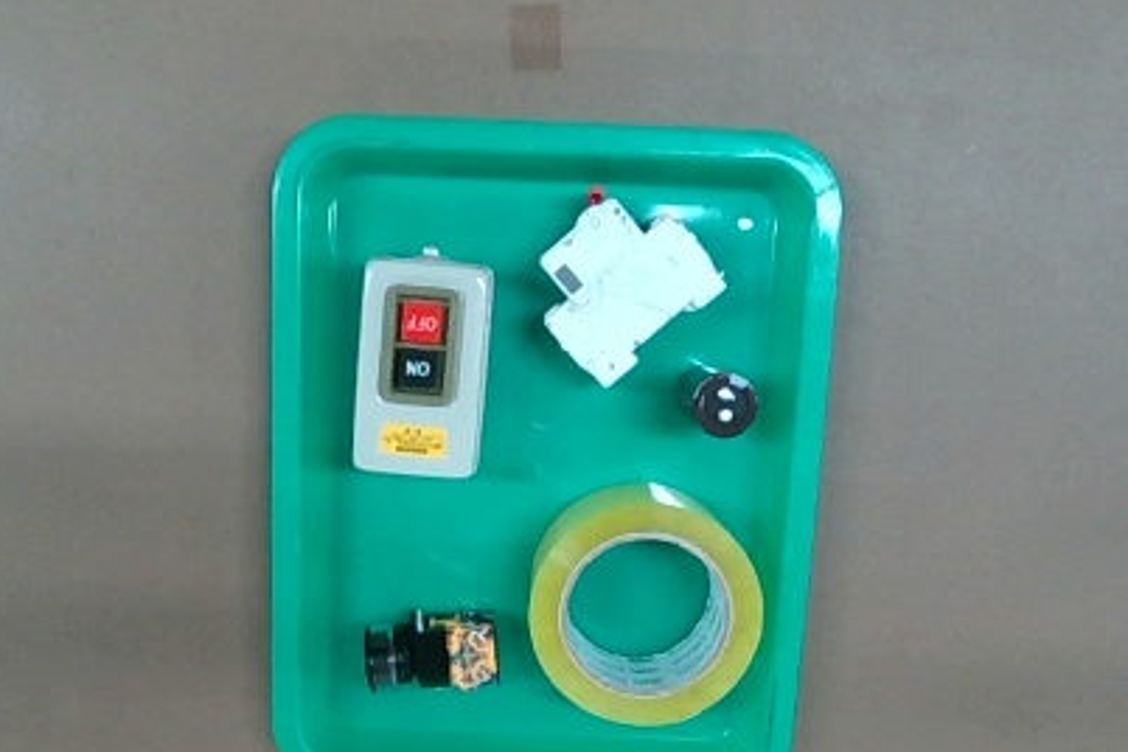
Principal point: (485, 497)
[request] Give me the signed offset of the tape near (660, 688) from the camera along each of the axes x right, y down, z forward, in meters.
[reply] [0.085, 0.093, 0.529]
